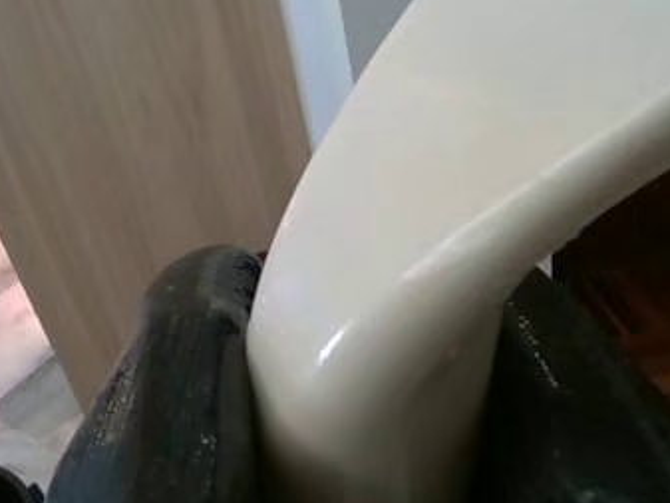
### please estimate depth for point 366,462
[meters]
0.063 metres

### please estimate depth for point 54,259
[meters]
1.140 metres

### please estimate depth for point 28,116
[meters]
1.026 metres

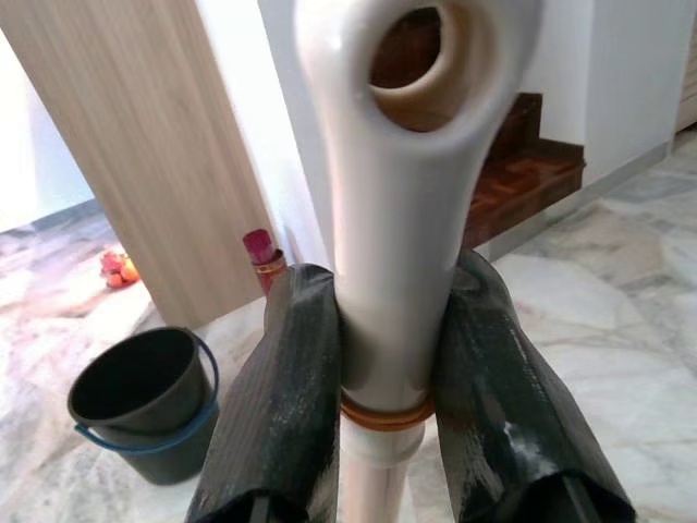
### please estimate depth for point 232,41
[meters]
1.096 metres

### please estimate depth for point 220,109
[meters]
1.330 metres

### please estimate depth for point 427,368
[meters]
0.085 metres

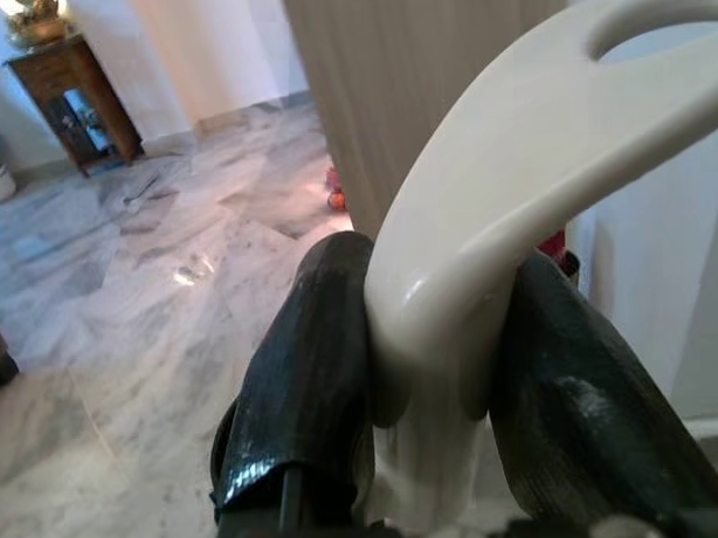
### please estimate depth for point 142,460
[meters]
1.081 metres

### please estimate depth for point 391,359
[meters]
0.064 metres

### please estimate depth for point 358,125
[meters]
0.906 metres

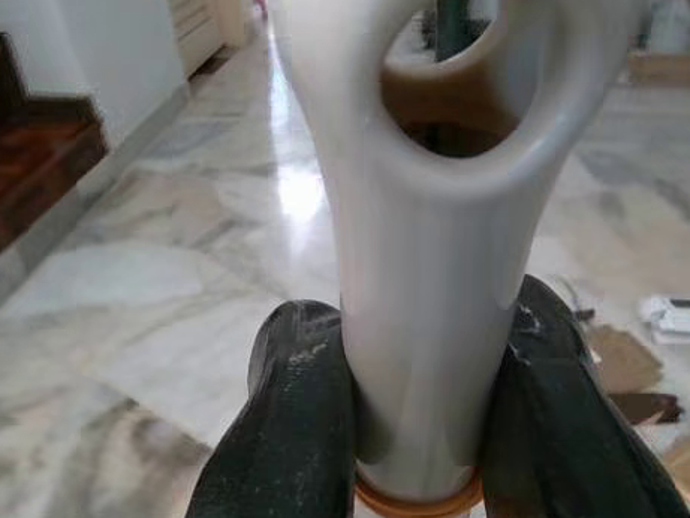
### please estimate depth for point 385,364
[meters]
0.071 metres

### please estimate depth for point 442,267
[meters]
0.061 metres

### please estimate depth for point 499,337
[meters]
0.071 metres

